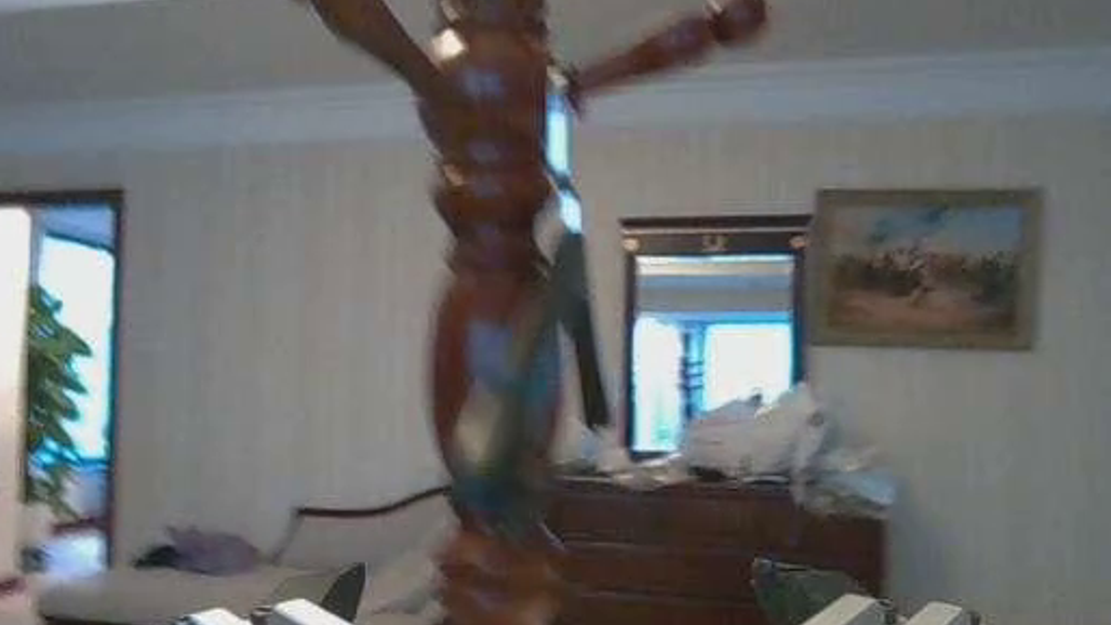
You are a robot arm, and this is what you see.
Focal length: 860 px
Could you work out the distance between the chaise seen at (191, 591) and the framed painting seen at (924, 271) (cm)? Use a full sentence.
The estimated distance from the framed painting seen at (924, 271) to the chaise seen at (191, 591) is 306.9 cm.

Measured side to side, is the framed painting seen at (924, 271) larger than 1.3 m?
No

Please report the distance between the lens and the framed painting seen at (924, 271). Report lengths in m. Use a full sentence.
In camera coordinates, the framed painting seen at (924, 271) has a depth of 3.307 m.

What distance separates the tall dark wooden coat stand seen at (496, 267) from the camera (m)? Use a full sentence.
From the viewpoint of this photo, the tall dark wooden coat stand seen at (496, 267) is 0.482 m away.

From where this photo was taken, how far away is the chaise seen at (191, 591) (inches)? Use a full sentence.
The distance from the camera to the chaise seen at (191, 591) is 126.6 in.

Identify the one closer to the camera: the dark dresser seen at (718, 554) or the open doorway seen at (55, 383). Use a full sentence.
Of the two, the dark dresser seen at (718, 554) and the open doorway seen at (55, 383), the one nearest the camera is the dark dresser.

